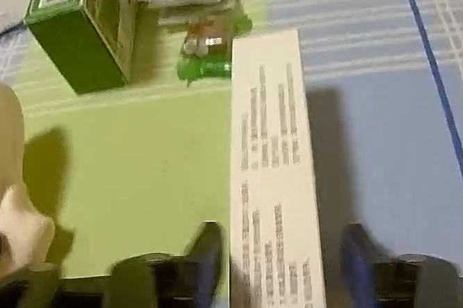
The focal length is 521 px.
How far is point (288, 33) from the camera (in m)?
0.177
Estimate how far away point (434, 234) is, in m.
0.181
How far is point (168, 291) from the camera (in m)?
0.094
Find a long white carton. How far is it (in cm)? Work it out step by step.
Position in the image: (276, 187)
Endpoints: (229, 205), (317, 198)
Size in pixels = sqrt((317 - 229)**2 + (205 - 198)**2) = 88 px
Physical size ~ 2.3 cm
Depth = focal length * physical size / size in pixels = 521 * 2.3 / 88 = 13.6 cm
